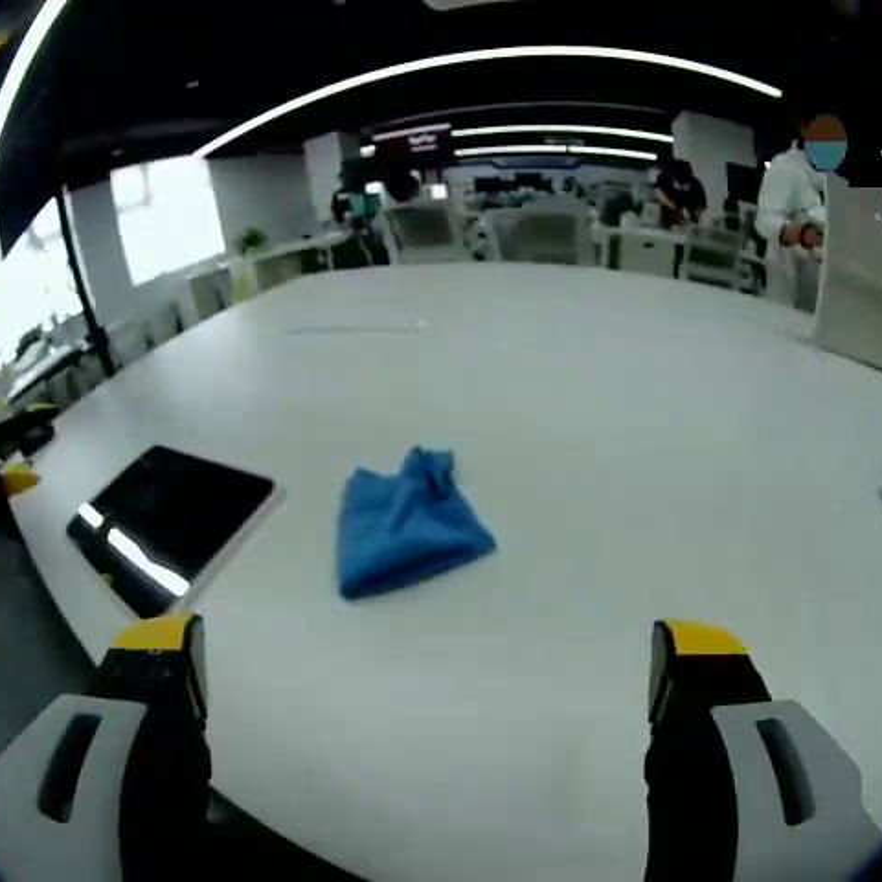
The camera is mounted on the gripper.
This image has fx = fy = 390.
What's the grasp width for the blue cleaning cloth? 3.7 in
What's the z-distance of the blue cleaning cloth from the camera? 9.7 in
